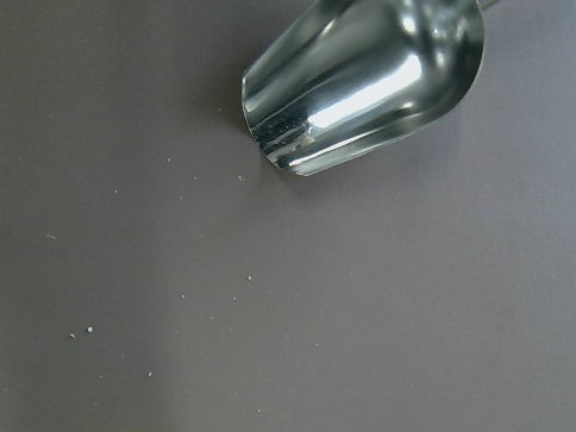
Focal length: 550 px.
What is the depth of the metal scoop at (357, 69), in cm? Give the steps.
Actual span ≈ 14.8 cm
Endpoints: (245, 116), (480, 19)
Span in pixels = sqrt((480 - 245)^2 + (116 - 19)^2) = 254 px
Distance from the camera = focal length * actual span / span in pixels = 550 * 14.8 / 254 = 32.0 cm
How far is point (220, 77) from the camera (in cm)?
34.0
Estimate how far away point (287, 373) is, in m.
0.36
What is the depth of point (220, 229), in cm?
34.7
